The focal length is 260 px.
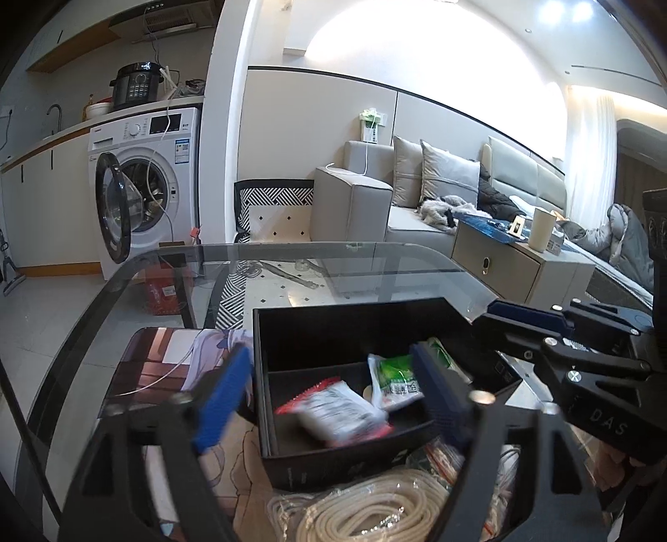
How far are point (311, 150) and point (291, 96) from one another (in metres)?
0.399

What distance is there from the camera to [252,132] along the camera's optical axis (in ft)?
4.510

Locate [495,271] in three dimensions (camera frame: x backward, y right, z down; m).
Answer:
(-0.747, 0.556, -0.019)

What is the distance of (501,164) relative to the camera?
5.631 ft

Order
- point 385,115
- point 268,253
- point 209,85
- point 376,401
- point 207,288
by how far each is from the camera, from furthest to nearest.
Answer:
point 385,115
point 209,85
point 268,253
point 207,288
point 376,401

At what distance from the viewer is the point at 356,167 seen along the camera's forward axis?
151.9 cm

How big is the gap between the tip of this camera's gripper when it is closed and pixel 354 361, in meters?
0.116

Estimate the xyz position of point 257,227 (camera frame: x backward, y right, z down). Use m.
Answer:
(-1.673, -0.513, -0.339)

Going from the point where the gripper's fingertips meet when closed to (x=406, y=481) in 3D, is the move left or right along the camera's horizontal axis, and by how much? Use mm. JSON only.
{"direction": "right", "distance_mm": 39}

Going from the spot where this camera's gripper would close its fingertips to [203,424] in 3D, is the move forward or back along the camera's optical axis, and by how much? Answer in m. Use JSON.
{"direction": "back", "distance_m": 0.067}

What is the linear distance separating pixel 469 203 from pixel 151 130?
5.789ft

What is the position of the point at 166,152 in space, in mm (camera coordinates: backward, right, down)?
(-839, -715, -536)

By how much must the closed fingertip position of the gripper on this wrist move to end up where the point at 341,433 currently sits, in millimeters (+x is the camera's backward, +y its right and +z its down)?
(-6, 6, 61)

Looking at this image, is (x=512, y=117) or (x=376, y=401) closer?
(x=376, y=401)

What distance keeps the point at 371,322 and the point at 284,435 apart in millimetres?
119

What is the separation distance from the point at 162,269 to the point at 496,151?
2384mm

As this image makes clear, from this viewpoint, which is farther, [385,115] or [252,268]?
[385,115]

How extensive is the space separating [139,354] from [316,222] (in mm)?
1447

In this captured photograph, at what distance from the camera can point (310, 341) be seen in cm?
21.1

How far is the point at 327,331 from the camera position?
0.691 ft

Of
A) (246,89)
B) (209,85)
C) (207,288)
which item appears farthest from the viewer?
(246,89)

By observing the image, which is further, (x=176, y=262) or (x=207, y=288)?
(x=176, y=262)

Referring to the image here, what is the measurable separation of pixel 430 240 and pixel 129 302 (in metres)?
1.157

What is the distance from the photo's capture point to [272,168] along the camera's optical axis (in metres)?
1.526

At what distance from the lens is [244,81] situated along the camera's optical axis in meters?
1.151

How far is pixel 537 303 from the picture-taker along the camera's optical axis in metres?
0.639

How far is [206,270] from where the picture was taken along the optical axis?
38.4 cm
